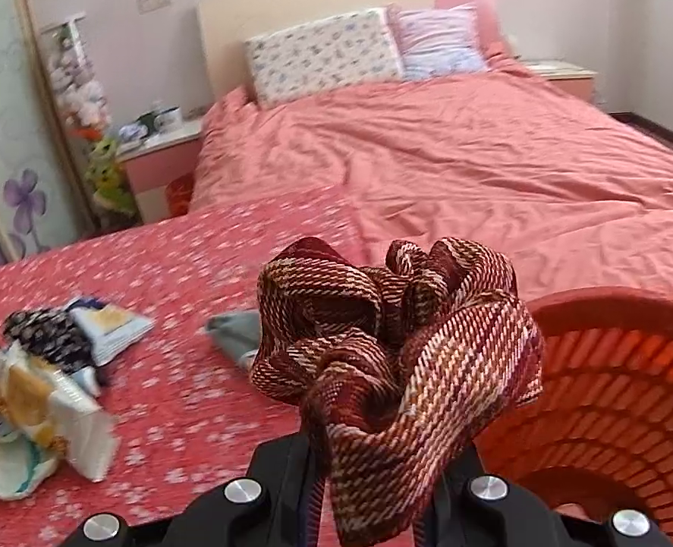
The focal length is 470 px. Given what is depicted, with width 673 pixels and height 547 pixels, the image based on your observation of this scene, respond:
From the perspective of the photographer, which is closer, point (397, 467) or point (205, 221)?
point (397, 467)

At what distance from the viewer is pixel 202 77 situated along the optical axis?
6.839 feet

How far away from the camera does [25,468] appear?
0.241m

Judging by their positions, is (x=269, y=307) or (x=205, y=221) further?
(x=205, y=221)

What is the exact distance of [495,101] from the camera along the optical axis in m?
1.598

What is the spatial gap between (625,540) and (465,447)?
0.038 meters

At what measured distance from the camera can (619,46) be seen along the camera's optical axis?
2314 mm

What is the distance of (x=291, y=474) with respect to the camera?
3.26 inches

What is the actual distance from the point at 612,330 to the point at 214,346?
1.012 ft

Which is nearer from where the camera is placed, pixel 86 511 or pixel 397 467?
pixel 397 467

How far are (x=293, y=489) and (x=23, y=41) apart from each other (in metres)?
2.471

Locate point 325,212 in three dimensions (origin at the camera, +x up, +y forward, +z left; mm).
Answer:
(63, 475, 12)

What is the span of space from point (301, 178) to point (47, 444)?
103.5 cm

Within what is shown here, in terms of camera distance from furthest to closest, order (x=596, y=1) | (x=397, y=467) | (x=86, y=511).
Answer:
(x=596, y=1)
(x=86, y=511)
(x=397, y=467)

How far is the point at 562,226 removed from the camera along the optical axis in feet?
2.712

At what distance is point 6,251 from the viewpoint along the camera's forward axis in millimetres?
1485

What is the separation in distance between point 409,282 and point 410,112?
5.260 ft

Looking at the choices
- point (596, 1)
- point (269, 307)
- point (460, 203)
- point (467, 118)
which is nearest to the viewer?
point (269, 307)

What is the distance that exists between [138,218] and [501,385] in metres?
2.320

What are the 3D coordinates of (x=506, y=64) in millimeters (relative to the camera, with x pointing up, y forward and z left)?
(998, 1954, -787)

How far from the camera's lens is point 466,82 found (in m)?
1.817

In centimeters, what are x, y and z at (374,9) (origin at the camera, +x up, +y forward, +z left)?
(121.0, 189.9, -15.6)

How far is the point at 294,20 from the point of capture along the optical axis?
1935mm
